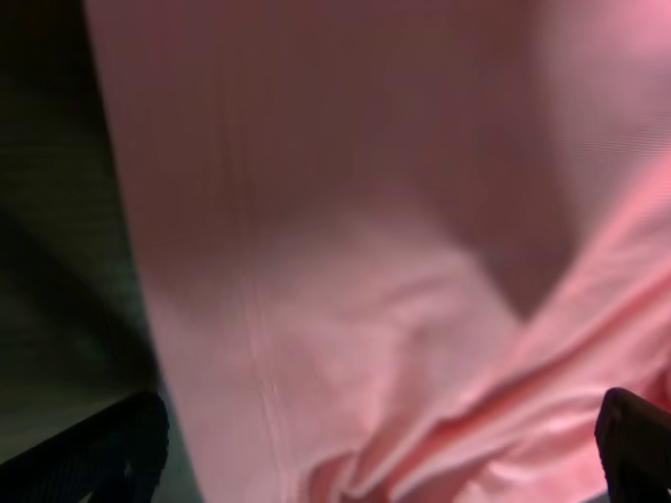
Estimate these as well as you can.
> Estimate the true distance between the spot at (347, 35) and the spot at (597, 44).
5.0 centimeters
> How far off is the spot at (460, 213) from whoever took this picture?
9.1 centimeters
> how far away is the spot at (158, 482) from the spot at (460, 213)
9.0 centimeters
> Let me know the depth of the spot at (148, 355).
9.9 centimeters
